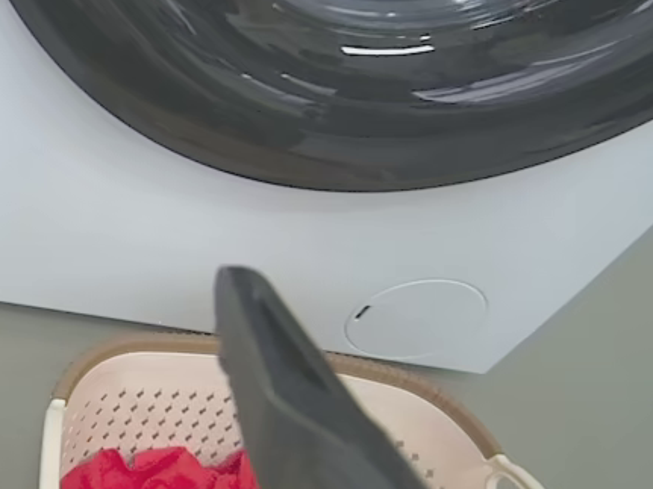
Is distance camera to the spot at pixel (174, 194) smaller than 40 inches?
Yes
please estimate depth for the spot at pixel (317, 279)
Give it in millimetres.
633
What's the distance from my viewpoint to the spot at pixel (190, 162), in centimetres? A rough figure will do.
51
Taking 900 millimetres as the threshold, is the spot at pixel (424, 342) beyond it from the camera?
No
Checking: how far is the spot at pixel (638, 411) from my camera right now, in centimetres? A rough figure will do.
86
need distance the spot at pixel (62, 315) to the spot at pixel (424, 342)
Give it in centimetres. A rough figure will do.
32
